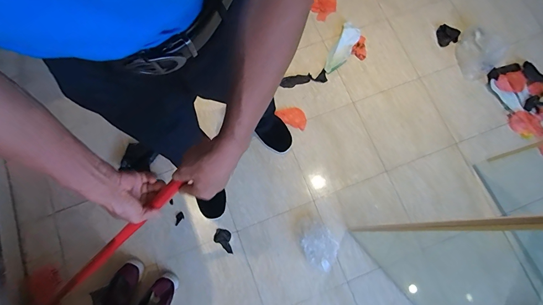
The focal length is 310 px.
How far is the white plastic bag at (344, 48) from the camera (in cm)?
127.8
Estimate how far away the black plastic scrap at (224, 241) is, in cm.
111.3
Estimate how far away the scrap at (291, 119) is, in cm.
125.5
